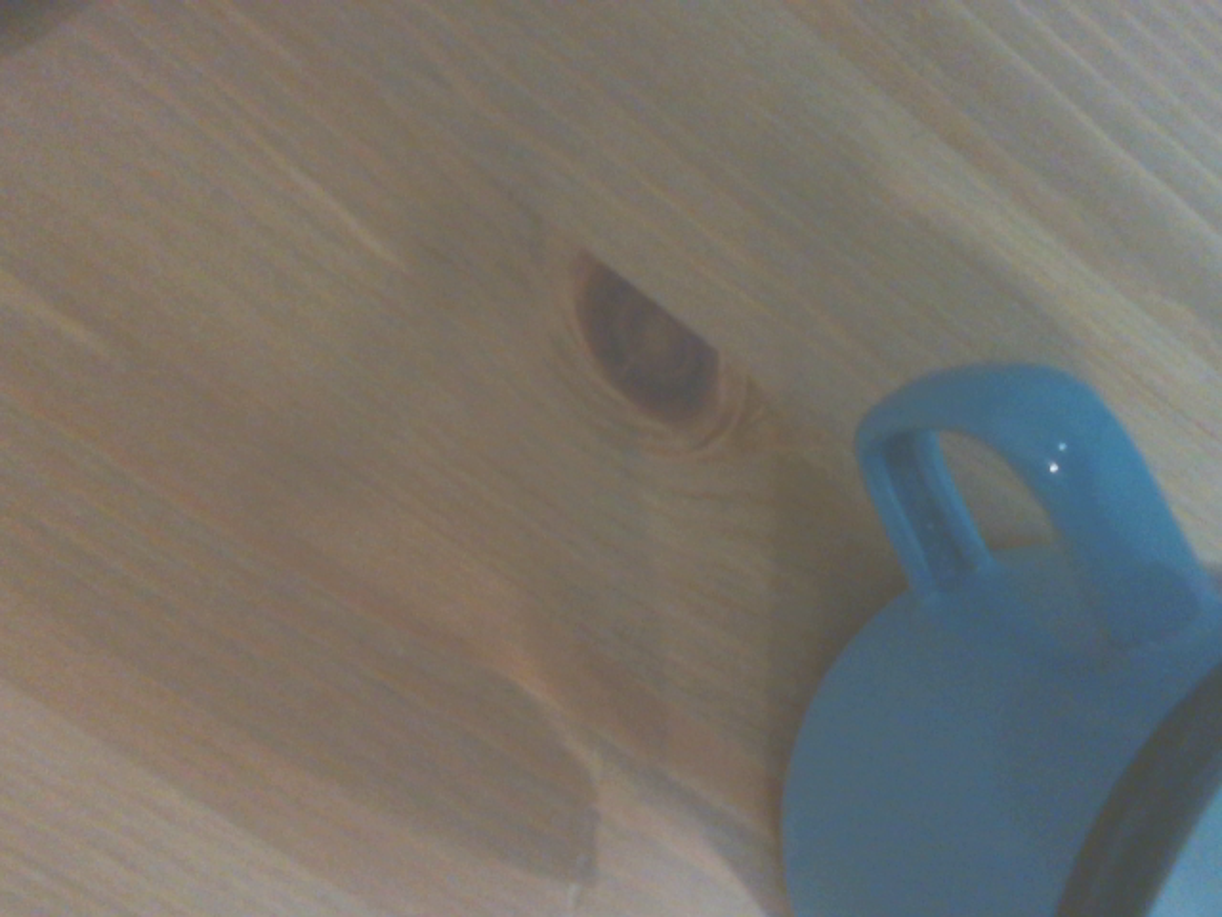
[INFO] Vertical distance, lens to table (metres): 0.162
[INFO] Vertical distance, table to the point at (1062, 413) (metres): 0.053
